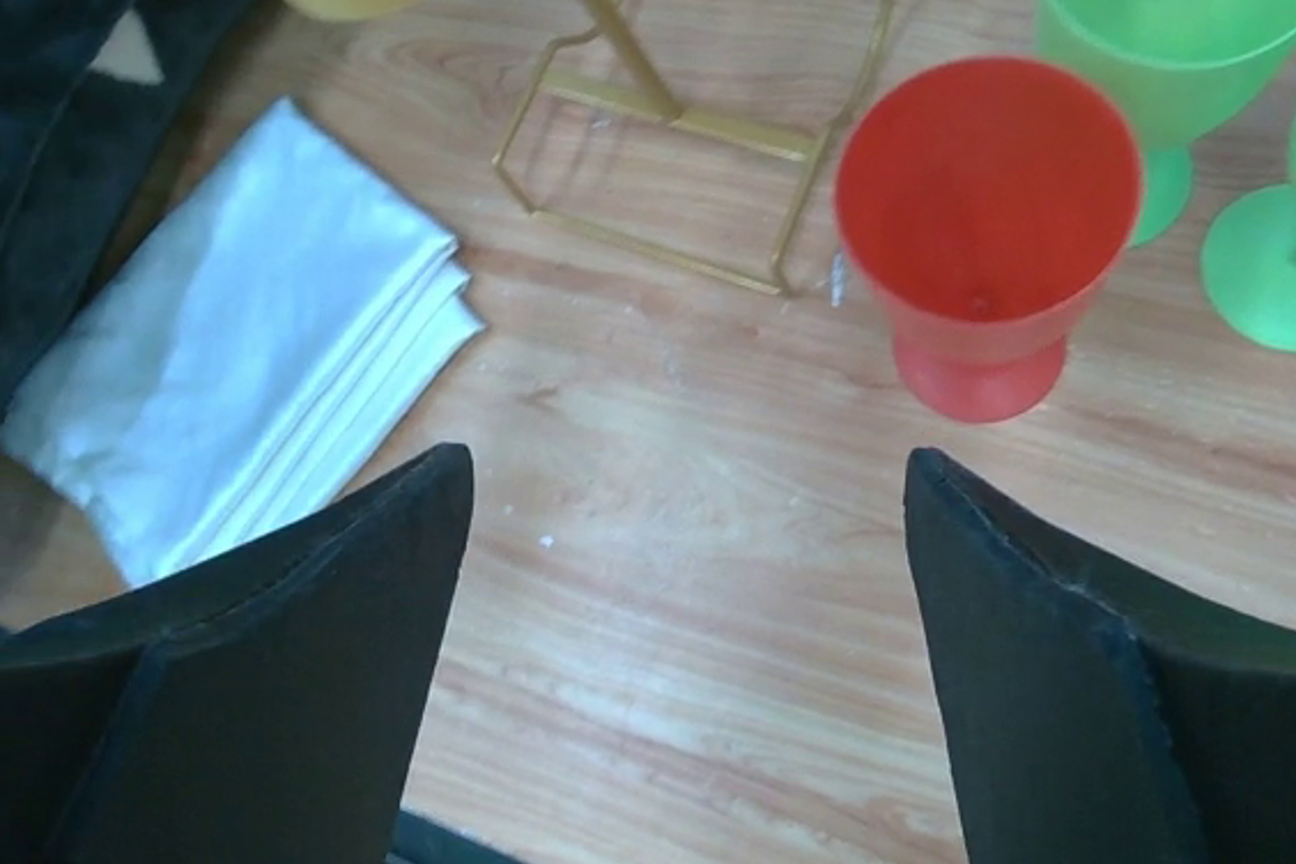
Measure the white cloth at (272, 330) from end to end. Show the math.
Actual size ≈ 23.4 cm
Opposite edges: (97, 530), (393, 194)
Apparent size = sqrt((393 - 97)^2 + (530 - 194)^2) = 448 px
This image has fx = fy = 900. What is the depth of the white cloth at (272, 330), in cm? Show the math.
Depth = focal length * actual size / apparent size = 900 * 23.4 / 448 = 47.0 cm
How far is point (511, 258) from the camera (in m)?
0.470
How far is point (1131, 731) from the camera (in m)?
0.065
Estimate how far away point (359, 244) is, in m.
0.472
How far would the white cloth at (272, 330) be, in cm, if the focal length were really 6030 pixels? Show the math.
Depth = focal length * actual size / apparent size = 6030 * 23.4 / 448 = 315.0 cm
